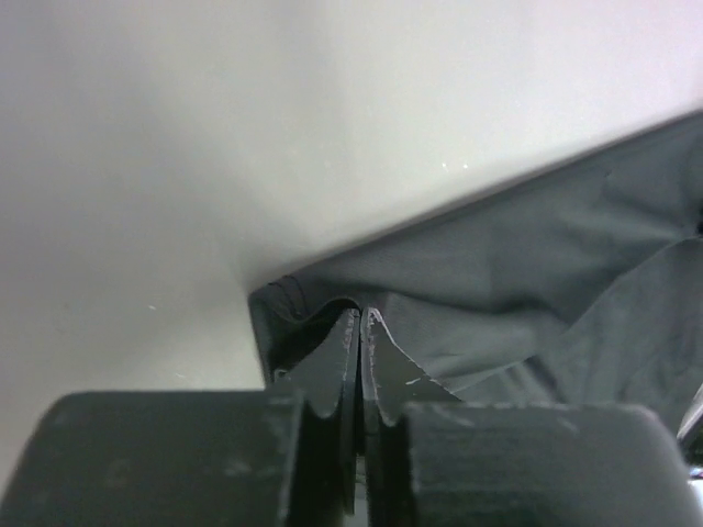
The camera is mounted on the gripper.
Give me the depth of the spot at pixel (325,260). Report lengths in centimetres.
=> 16.9 cm
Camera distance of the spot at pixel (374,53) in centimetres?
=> 15.7 cm
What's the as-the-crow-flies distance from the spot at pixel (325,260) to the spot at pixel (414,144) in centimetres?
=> 6.2 cm
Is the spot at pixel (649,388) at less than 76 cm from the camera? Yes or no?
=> yes
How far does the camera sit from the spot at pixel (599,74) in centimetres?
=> 24.5 cm
